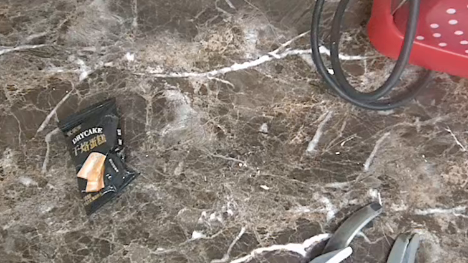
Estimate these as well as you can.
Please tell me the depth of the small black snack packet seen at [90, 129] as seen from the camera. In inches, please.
It's roughly 13.8in from the lens.
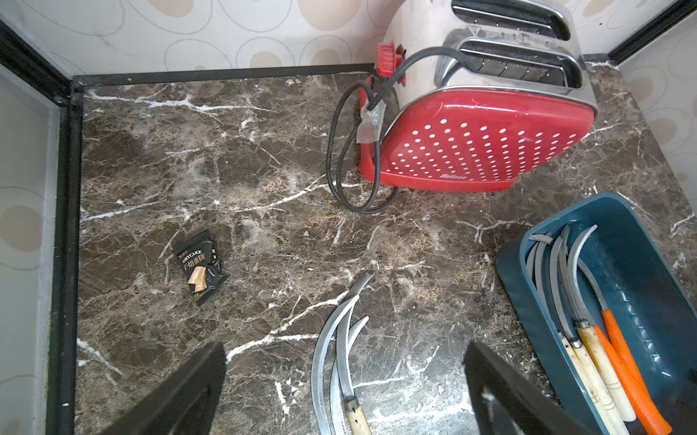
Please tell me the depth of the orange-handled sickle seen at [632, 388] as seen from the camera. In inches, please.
It's roughly 14.6in from the lens.
